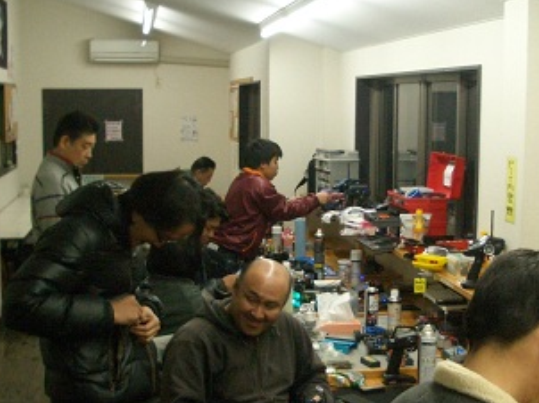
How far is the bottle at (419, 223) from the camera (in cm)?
481.9
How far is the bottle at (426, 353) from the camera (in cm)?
308.0
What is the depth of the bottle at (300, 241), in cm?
550.0
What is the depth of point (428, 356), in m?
3.051
